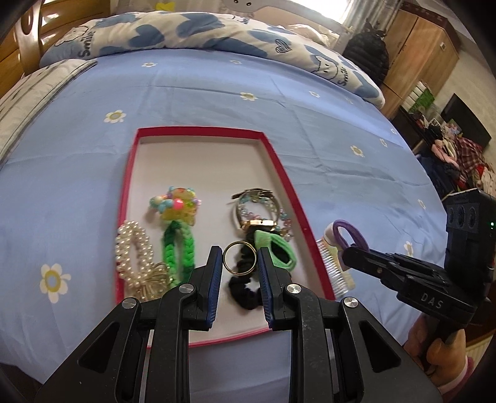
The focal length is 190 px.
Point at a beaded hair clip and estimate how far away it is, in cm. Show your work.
Pixel: (179, 203)
Opposite edges: (171, 220), (178, 187)
Span in pixels = sqrt((178 - 171)^2 + (220 - 187)^2) = 34 px
True span ≈ 3.7 cm
Distance = focal length * true span / span in pixels = 190 * 3.7 / 34 = 20.7 cm
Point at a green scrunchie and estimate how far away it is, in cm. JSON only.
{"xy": [176, 227], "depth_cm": 19.5}
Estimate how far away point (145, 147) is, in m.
0.265
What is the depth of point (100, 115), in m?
0.281
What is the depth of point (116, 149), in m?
0.248
